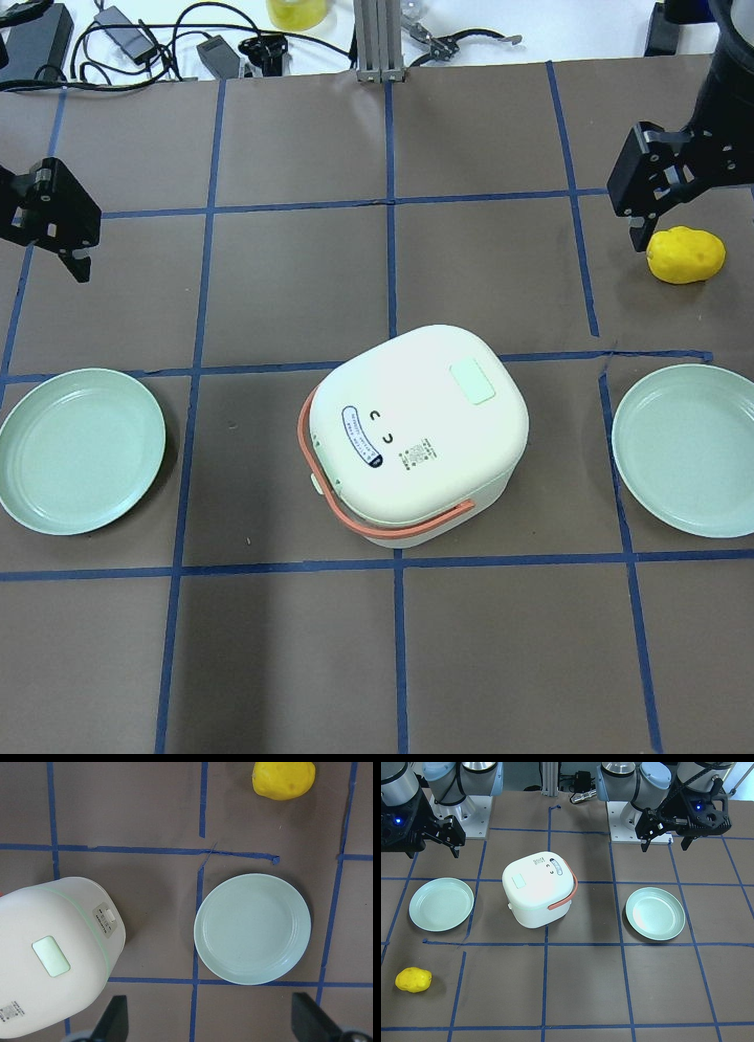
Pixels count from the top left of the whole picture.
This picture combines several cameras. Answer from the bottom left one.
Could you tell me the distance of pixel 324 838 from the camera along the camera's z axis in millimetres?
450

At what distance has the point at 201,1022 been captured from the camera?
527 millimetres

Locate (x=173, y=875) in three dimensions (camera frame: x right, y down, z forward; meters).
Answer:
(-0.029, -0.042, 0.462)

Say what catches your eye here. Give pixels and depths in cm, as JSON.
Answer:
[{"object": "small white button", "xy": [109, 915], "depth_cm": 39.3}]

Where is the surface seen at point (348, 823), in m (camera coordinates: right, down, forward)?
(0.262, -0.128, 0.445)

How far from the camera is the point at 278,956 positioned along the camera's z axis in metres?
0.485

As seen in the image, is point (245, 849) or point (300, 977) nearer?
point (245, 849)

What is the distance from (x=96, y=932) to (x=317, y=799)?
39.4 centimetres

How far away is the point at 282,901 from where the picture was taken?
46.3cm

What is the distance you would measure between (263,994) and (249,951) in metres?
0.099

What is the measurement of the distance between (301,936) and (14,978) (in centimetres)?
42.8

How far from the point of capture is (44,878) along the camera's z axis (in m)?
0.461

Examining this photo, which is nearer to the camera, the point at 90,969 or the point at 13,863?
the point at 90,969

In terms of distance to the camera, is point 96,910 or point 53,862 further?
point 53,862

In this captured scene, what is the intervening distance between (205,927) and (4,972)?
289 mm

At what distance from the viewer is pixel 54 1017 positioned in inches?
12.44

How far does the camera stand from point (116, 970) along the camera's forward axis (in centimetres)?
50.0

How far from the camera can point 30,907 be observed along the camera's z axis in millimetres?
290
